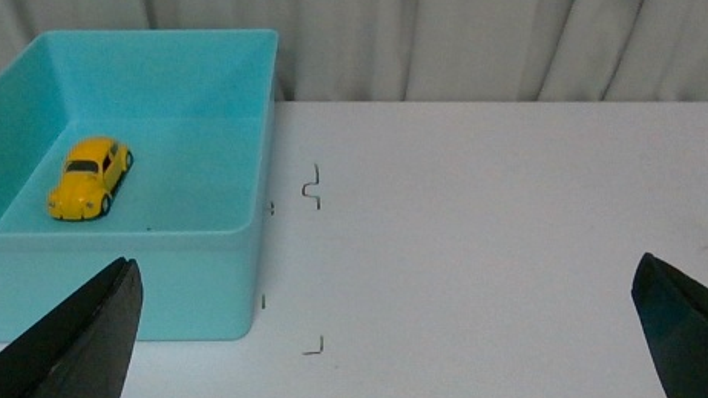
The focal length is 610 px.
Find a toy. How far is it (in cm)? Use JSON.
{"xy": [97, 164], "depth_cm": 50.9}
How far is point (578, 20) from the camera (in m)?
0.618
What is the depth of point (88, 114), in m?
0.627
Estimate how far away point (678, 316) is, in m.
0.089
